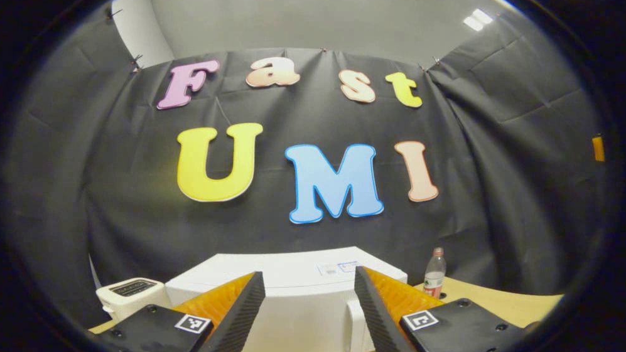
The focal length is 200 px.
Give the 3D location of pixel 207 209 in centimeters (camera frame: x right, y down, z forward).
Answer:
(-36.4, 12.9, 61.6)

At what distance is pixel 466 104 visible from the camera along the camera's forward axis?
3.060ft

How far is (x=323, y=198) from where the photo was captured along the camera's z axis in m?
0.727

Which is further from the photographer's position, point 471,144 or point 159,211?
point 471,144

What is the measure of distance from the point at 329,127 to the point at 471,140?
0.892m

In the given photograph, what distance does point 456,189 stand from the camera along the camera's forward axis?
2.749ft

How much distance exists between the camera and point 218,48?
1817mm

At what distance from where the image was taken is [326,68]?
38.40 inches

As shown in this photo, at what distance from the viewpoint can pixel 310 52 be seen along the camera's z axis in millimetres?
1020

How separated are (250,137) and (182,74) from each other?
686mm

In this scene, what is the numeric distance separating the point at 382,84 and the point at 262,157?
0.845 metres

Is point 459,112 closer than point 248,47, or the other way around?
point 459,112

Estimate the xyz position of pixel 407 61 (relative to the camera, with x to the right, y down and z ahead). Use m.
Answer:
(1.094, -1.489, 1.747)

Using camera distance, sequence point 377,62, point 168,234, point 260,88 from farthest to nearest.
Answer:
point 377,62
point 260,88
point 168,234

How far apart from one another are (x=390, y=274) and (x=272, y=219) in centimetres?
46.7

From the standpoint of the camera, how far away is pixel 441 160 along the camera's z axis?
89.9 centimetres

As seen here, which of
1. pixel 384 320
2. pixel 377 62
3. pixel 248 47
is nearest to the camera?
pixel 384 320

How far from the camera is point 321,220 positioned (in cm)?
70.1

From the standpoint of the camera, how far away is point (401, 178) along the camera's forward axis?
815mm

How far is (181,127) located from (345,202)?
30.21 inches

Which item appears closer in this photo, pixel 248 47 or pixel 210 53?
pixel 210 53

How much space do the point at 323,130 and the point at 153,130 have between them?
0.764m

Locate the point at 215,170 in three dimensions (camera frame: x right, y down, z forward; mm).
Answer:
(-359, -23, 675)
